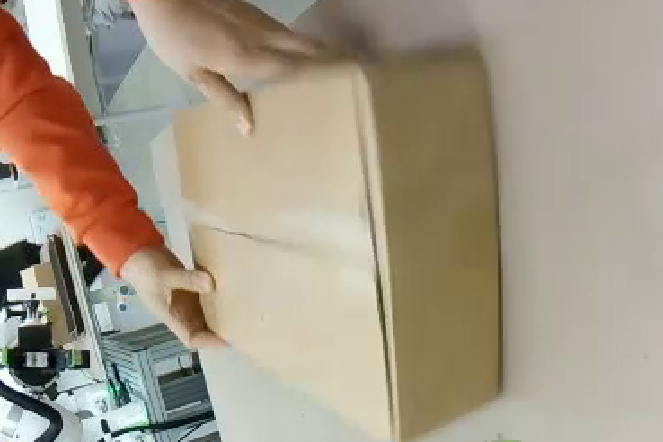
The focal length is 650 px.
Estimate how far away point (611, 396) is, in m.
0.38
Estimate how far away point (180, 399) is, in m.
2.49
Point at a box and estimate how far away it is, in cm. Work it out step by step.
Location: (345, 241)
Edge pixels: (311, 72), (386, 438)
Size in pixels = √((386 - 311)² + (438 - 72)²) = 374 px
Real size ≈ 25.5 cm
Distance from the camera = focal length · real size / size in pixels = 650 · 25.5 / 374 = 44.3 cm
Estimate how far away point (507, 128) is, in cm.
40.6
